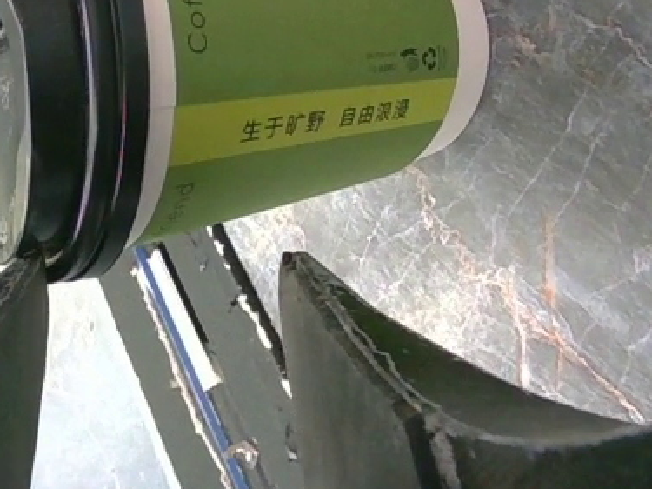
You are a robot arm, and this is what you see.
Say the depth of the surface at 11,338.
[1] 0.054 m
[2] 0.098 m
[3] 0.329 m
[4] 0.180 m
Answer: 2
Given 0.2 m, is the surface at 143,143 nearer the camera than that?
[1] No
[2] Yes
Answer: 2
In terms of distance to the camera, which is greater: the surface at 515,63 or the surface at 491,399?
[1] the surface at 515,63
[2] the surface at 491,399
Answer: 1
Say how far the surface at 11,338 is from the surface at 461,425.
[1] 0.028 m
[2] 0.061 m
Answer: 2
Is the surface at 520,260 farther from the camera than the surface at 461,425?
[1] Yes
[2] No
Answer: 1
